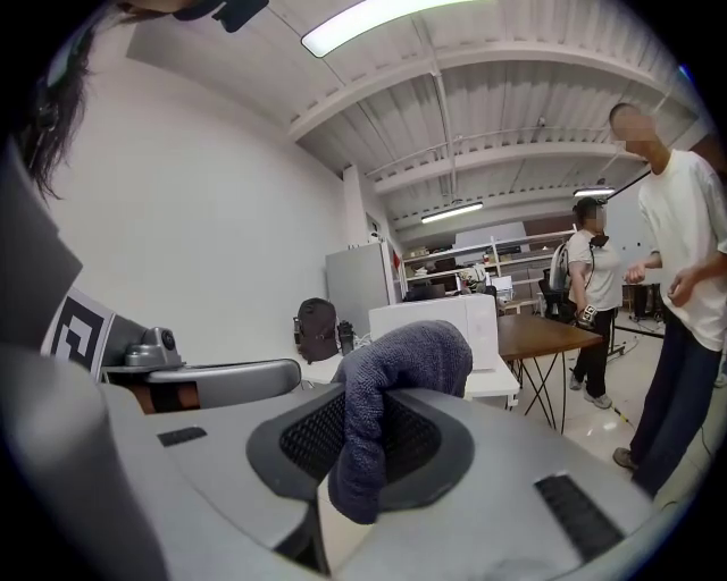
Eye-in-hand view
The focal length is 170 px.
How far does the camera sit from the cloth at pixel (x=366, y=392)?

about 8.7 cm

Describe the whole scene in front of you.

A dark bluish-grey cloth is draped over a grey surface with a black mesh opening, close to the camera. Behind it are a white table, a brown table, a grey cabinet and cluttered shelves in a bright room with a beamed ceiling. Two people in light tops and dark trousers stand on the right.

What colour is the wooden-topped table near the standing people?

Brown

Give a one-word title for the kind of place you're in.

Workshop

